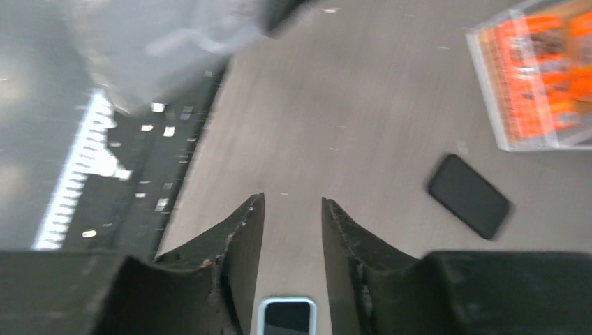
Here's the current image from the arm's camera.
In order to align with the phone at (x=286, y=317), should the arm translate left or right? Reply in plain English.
With the gripper as reference, the phone at (x=286, y=317) sits to the left.

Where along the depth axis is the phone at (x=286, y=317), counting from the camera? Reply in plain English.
The z-distance from the camera to the phone at (x=286, y=317) is 16.3 inches.

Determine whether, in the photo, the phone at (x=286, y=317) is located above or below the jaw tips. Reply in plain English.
The phone at (x=286, y=317) appears below the jaw tips in the photo.

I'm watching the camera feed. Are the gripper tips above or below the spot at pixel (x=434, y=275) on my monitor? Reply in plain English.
In the frame, the gripper tips are above the spot at pixel (x=434, y=275).

